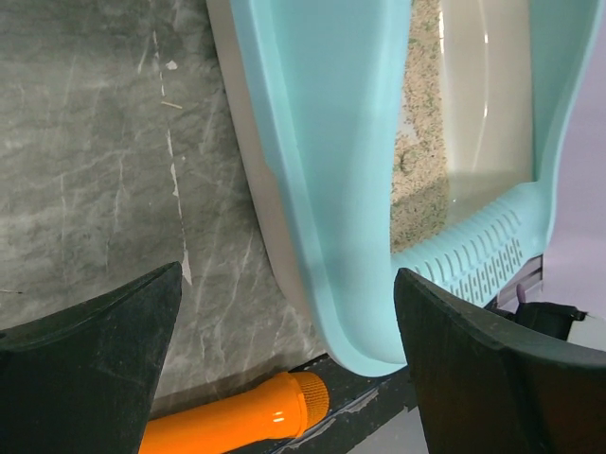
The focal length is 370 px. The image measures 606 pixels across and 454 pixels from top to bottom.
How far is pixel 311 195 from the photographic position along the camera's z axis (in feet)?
0.599

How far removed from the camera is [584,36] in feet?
1.014

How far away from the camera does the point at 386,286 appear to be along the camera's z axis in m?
0.219

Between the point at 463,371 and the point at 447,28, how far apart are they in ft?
1.399

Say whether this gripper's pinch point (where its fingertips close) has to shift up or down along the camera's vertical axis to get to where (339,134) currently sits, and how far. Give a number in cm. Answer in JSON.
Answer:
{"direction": "up", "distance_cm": 6.0}

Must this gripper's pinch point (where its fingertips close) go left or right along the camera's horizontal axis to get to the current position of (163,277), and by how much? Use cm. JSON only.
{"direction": "left", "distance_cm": 4.3}

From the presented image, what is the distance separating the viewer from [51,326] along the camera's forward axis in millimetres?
84

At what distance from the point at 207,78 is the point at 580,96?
1.986ft

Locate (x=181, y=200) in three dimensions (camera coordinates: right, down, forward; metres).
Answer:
(-0.084, -0.021, 0.259)

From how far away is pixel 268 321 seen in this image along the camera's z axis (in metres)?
0.313

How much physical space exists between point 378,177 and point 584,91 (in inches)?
23.36

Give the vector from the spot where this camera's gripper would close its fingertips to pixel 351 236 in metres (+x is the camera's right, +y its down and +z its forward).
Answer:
(0.031, -0.014, 0.040)

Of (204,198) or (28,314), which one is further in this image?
(204,198)

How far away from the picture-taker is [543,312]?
40.2cm

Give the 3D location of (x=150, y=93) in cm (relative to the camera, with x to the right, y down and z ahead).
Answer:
(-9.9, -8.9, 24.0)

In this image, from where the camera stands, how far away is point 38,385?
0.069 m

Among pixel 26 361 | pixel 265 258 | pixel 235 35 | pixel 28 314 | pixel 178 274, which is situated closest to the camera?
pixel 26 361

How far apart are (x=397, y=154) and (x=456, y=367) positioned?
12.93 inches

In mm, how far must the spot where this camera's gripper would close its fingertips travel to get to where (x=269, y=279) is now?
163

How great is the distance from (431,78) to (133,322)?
408 millimetres

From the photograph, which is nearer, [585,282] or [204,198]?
[204,198]

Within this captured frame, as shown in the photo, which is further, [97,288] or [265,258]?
[265,258]

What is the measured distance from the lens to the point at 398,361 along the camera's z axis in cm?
24.8

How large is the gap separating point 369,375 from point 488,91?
1.074 feet

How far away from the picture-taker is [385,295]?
0.723ft

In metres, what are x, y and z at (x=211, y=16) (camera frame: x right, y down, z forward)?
(-0.059, -0.140, 0.241)

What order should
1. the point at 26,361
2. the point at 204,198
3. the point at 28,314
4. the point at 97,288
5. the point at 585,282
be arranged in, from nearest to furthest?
the point at 26,361, the point at 28,314, the point at 97,288, the point at 204,198, the point at 585,282
